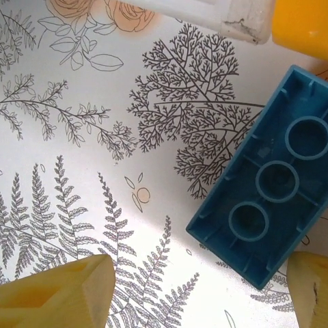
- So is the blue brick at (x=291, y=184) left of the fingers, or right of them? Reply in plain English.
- Looks like right.
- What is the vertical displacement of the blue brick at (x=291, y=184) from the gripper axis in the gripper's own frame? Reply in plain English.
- Around 3.2 cm up, I think.
